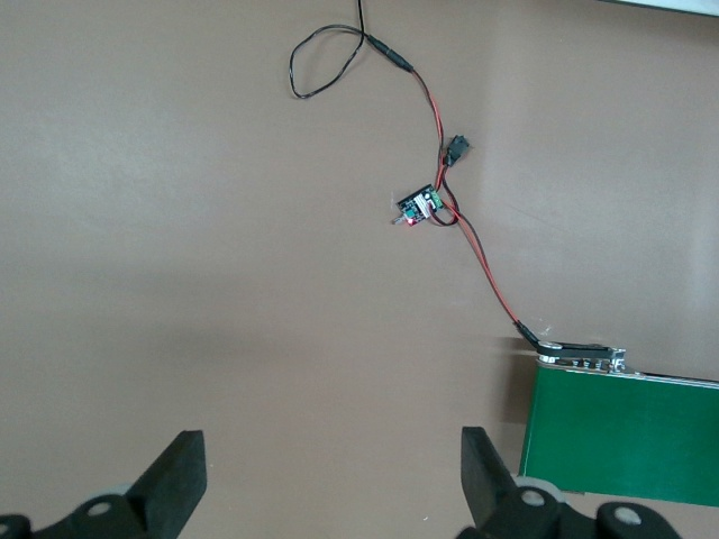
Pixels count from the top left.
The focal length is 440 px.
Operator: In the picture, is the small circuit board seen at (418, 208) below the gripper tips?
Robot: No.
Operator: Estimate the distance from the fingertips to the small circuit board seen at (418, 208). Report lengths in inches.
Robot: 16.7 inches.
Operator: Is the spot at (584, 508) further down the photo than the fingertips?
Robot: Yes.
